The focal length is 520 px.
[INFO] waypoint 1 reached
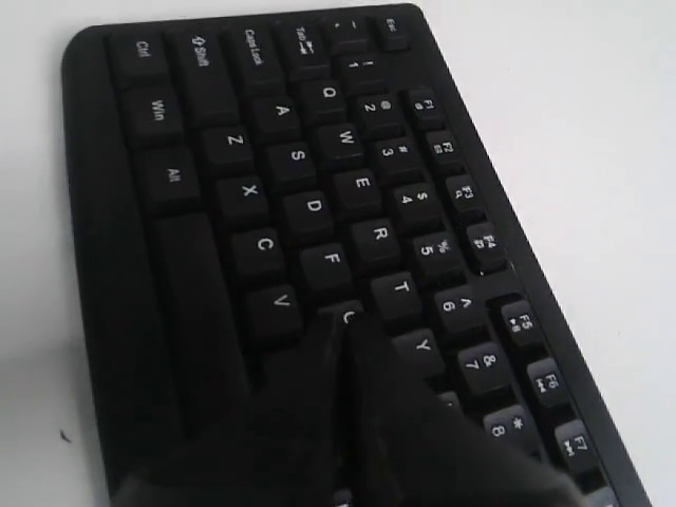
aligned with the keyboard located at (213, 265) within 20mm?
No.
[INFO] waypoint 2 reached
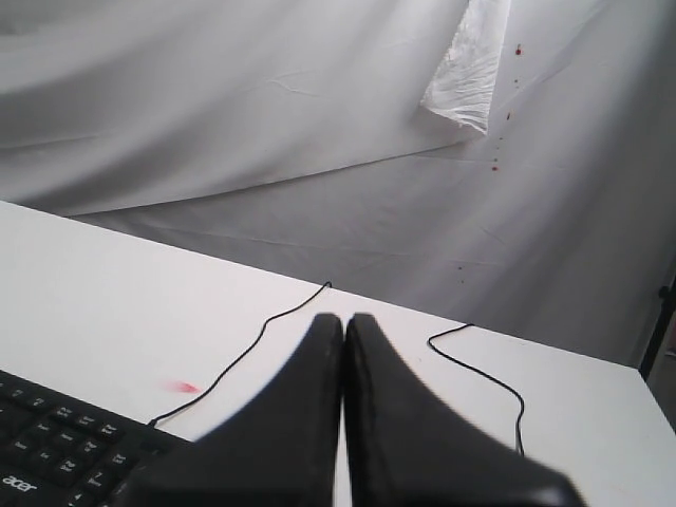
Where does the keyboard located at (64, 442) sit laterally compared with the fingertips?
Left by 183mm.
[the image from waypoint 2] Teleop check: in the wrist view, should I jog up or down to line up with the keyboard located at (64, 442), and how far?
Down by 183mm.
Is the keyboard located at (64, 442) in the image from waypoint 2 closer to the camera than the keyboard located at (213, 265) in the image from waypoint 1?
No.
